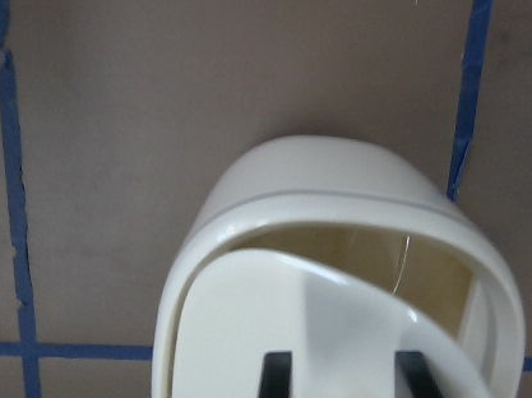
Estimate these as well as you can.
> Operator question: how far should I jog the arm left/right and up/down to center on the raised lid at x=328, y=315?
Left 0.4 cm and up 1.6 cm.
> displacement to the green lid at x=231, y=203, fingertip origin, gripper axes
Not in view.
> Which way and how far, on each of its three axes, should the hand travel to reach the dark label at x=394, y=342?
Not in frame.
